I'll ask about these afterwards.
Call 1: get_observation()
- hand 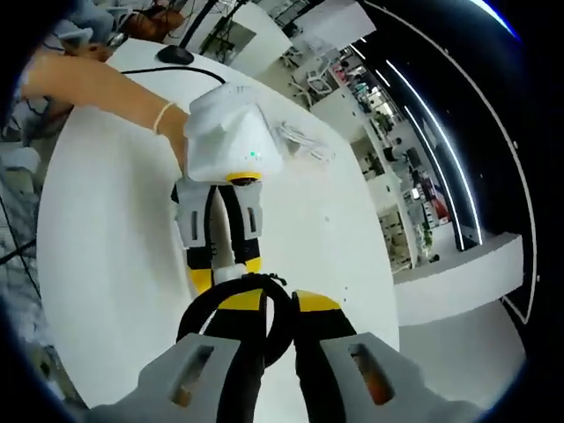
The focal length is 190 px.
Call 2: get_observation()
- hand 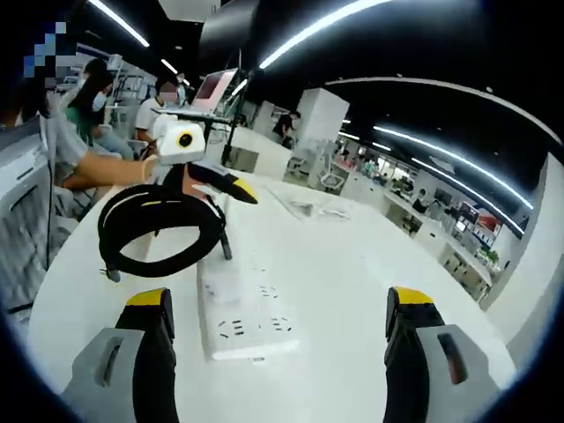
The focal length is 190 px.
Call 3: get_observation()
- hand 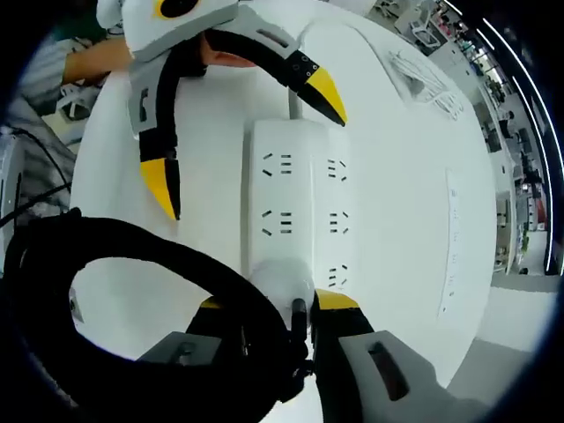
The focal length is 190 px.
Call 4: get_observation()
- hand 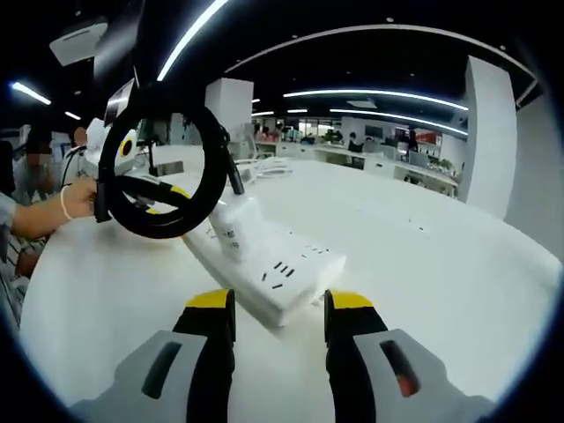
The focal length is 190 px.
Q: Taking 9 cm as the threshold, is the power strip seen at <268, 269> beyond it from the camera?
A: Yes.
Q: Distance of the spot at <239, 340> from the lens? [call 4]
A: The range from the camera to the spot at <239, 340> is 10.5 cm.
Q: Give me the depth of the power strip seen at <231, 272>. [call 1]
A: Looking through the camera, the power strip seen at <231, 272> is about 17.5 cm away.
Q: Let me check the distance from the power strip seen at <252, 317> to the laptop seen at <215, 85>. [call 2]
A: The segment joining the power strip seen at <252, 317> and the laptop seen at <215, 85> has a length of 97.8 cm.
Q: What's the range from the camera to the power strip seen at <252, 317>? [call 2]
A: Measured from the camera, the power strip seen at <252, 317> is 16.2 cm away.
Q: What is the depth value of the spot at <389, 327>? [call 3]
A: The photo places the spot at <389, 327> at a depth of 19.1 cm.
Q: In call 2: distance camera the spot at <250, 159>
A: The depth at the spot at <250, 159> is 213.7 cm.
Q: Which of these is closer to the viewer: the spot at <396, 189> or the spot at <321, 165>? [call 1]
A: Of the spot at <396, 189> and the spot at <321, 165>, the camera is closer to the spot at <321, 165>.
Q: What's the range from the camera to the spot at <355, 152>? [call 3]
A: The spot at <355, 152> is at a depth of 19.2 cm.
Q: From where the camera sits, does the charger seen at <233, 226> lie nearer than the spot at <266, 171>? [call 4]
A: Yes.
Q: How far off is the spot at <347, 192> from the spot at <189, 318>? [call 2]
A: The straight-line distance between the spot at <189, 318> and the spot at <347, 192> is 306.5 cm.
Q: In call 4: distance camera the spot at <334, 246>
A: The z-distance from the camera to the spot at <334, 246> is 22.6 cm.
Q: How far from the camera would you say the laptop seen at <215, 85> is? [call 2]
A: Looking through the camera, the laptop seen at <215, 85> is about 73.5 cm away.
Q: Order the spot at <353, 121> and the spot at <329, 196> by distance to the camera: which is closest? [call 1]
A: Weighing the spot at <353, 121> against the spot at <329, 196> for camera distance, the nearer is the spot at <329, 196>.
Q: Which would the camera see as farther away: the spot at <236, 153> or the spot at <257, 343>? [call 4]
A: Measured from the camera, the farther of the spot at <236, 153> and the spot at <257, 343> is the spot at <236, 153>.
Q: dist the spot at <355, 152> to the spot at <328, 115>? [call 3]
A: The straight-line distance between the spot at <355, 152> and the spot at <328, 115> is 7.3 cm.
